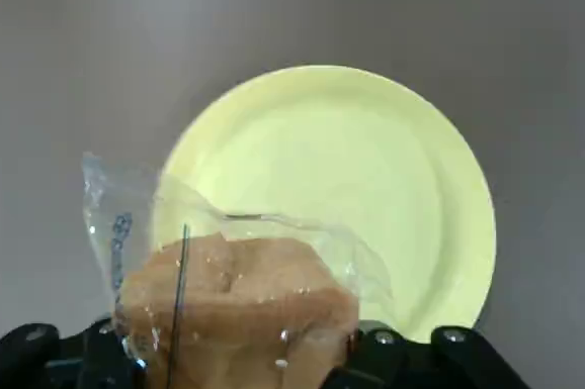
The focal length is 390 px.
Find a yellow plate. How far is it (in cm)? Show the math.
Position in the image: (329, 144)
Edges: (229, 91), (492, 270)
Size in the image = √((492 - 229)² + (270 - 91)²) = 318 px
Physical size ≈ 17.4 cm
Distance from the camera = focal length × physical size / size in the image = 390 × 17.4 / 318 = 21.3 cm
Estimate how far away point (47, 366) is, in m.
0.10
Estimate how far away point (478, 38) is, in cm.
23.4
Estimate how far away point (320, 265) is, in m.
0.11
